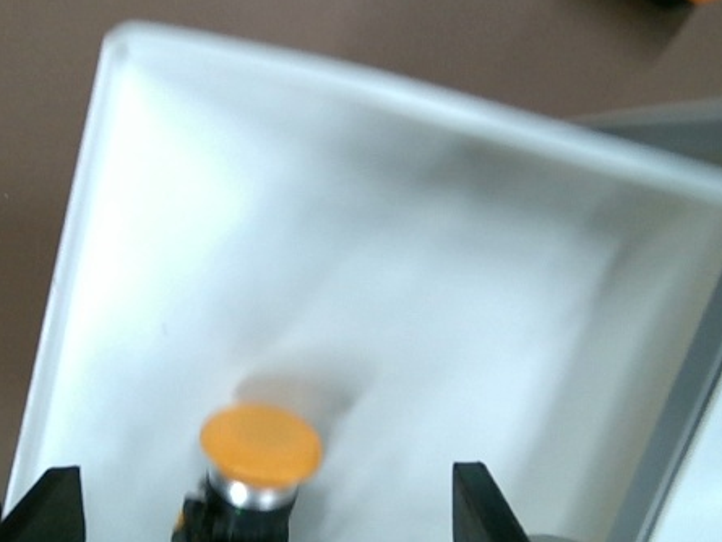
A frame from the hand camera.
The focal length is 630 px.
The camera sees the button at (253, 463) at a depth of 20.6 centimeters.
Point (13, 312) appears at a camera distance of 40.3 centimeters.
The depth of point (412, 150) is 19.4 centimeters.
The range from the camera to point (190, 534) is 20.9 centimeters.
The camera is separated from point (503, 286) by 21.3 centimeters.
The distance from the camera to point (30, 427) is 21.1 centimeters.
